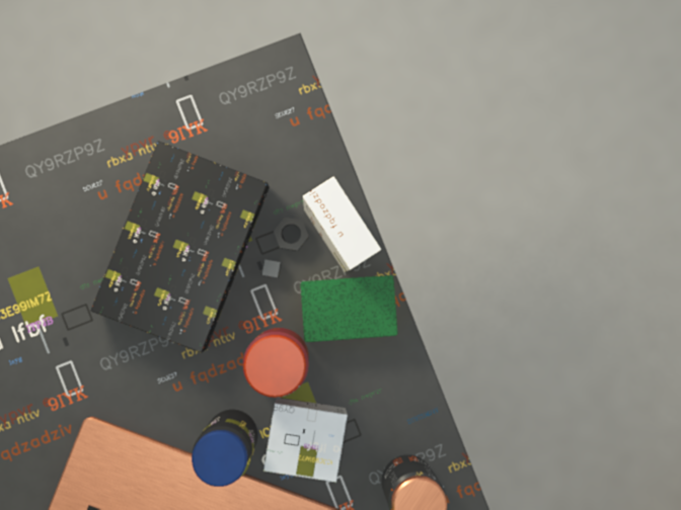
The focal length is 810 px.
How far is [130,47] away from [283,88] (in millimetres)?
997

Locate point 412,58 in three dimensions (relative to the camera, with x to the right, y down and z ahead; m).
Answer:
(0.172, -0.468, 1.916)

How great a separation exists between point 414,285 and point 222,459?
108.4cm

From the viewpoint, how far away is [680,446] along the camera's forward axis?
6.247 ft

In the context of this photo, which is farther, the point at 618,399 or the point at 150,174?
the point at 618,399

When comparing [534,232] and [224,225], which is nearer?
[224,225]

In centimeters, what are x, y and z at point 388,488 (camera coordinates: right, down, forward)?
(5.6, 27.1, 93.4)

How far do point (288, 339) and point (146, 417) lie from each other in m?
0.236

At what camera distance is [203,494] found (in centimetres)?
99.6

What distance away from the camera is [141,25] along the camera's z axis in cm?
189.6

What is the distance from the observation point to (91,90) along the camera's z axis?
6.188 feet

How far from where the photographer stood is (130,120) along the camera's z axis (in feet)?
3.352

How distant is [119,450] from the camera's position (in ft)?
3.261

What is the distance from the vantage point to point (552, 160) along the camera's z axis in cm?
191.9

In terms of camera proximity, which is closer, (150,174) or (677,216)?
(150,174)

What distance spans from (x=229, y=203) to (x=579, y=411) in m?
1.237

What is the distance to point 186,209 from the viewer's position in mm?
969
